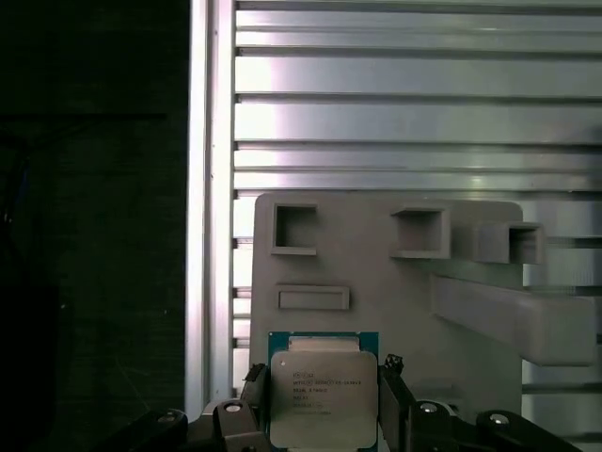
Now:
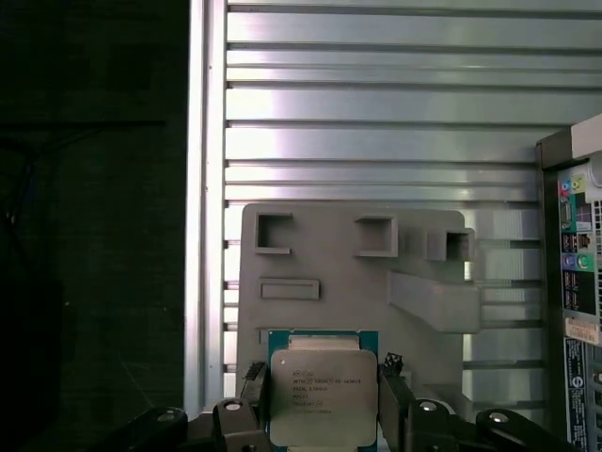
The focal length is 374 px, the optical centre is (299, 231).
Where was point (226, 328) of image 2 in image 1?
[235, 344]
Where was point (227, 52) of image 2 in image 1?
[236, 12]
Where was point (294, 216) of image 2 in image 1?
[319, 208]
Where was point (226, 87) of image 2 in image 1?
[235, 54]
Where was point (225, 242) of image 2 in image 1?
[234, 240]
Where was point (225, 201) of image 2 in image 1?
[234, 191]
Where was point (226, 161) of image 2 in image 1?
[235, 143]
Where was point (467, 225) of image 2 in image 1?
[526, 219]
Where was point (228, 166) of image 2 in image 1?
[237, 149]
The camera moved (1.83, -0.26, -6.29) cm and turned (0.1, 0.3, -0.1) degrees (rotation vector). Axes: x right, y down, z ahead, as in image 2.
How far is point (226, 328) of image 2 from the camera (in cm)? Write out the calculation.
Match in image 1: (235, 344)
Lens distortion: small
With the camera's turn undone = (235, 344) rotated by (-0.1, -0.3, 0.1) degrees = (233, 345)
Shift in y = 345 − 328 = 17 px
Pixels from centre = 345 − 231 = 114 px
Depth = (focal length × move down − pixels from centre × move ahead) / shift = (374 × (-0.26) − 114 × (-6.29)) / 17 = (-97.24 − (-717.06)) / 17 = 619.82 / 17 = 36.5 cm
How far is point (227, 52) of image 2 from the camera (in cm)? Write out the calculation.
Match in image 1: (236, 12)
Lens distortion: small
With the camera's turn undone = (236, 12) rotated by (-0.1, -0.3, 0.1) degrees = (234, 13)
Shift in y = 13 − 52 = -39 px
Pixels from centre = 13 − 231 = -218 px
Depth = (focal length × move down − pixels from centre × move ahead) / shift = (374 × (-0.26) − (-218) × (-6.29)) / (-39) = (-97.24 − 1371.22) / (-39) = -1468.46 / (-39) = 37.7 cm
